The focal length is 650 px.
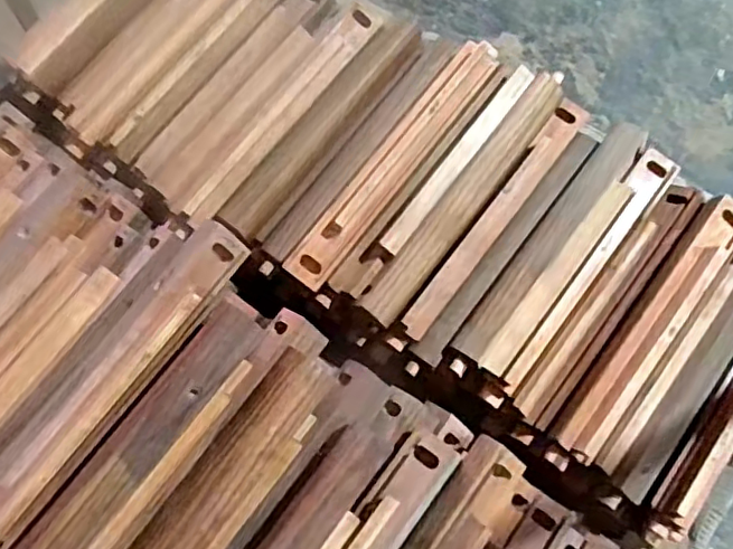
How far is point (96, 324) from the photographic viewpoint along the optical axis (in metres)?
0.683

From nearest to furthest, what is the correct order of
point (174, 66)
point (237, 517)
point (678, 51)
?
1. point (237, 517)
2. point (174, 66)
3. point (678, 51)

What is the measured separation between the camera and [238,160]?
2.608 feet

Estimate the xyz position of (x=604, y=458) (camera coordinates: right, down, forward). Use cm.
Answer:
(26.9, 20.8, 73.3)

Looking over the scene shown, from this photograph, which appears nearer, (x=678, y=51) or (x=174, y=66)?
(x=174, y=66)

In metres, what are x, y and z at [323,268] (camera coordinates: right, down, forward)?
(-0.049, -0.006, 0.750)

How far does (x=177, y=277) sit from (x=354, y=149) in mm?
273

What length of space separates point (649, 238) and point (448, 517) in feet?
1.402

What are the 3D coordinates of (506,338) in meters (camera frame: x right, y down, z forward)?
(0.164, 0.075, 0.762)

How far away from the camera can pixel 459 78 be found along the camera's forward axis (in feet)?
2.566

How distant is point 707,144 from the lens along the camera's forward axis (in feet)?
3.785

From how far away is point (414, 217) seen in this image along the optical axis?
760 millimetres

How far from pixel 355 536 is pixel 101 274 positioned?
1.252 feet

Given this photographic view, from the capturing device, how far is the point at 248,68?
0.845 meters

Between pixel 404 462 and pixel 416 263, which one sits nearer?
pixel 404 462

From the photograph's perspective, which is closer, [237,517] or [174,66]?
[237,517]

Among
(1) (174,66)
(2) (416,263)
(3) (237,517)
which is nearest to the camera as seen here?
(3) (237,517)

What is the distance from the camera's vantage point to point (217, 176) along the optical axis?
2.580 ft

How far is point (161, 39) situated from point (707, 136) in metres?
0.926

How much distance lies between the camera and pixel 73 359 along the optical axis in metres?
0.674

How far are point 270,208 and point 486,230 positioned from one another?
0.269m

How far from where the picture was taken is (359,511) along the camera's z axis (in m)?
0.634

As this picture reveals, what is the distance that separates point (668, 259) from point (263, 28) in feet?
1.953
